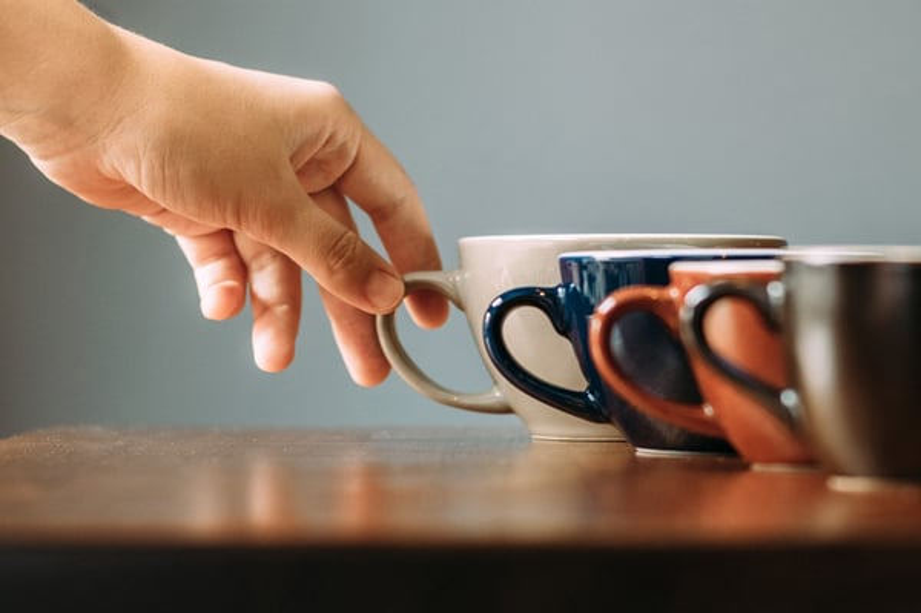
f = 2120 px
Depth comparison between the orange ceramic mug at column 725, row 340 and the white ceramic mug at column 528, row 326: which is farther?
The white ceramic mug

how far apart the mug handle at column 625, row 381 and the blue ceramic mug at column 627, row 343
Around 18 mm

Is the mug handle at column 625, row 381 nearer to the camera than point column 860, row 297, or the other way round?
Point column 860, row 297

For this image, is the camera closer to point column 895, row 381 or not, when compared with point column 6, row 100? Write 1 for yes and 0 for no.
1

